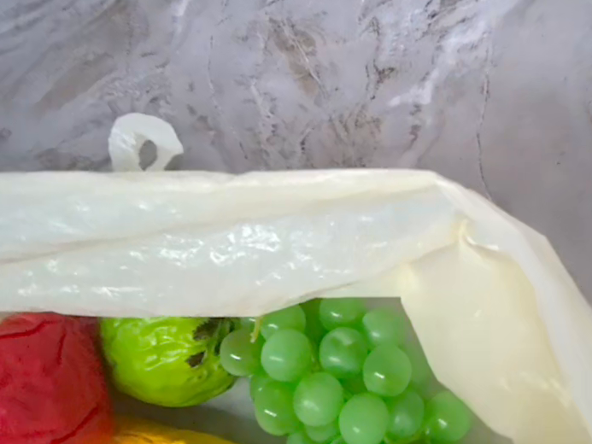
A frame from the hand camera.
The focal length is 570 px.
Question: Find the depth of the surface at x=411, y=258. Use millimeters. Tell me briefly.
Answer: The camera is 159 mm from the surface at x=411, y=258.

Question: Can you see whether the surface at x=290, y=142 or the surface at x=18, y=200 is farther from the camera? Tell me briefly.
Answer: The surface at x=290, y=142 is the farther one.

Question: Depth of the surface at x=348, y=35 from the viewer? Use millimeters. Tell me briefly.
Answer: It's roughly 364 mm from the lens.

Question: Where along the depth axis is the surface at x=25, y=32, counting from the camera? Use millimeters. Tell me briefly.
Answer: 510 mm from the camera.

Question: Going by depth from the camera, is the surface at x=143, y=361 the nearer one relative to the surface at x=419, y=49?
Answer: Yes

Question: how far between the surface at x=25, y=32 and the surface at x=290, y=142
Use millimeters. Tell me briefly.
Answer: Approximately 265 mm.

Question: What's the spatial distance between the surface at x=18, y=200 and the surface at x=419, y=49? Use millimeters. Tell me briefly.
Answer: Roughly 219 mm in a straight line.

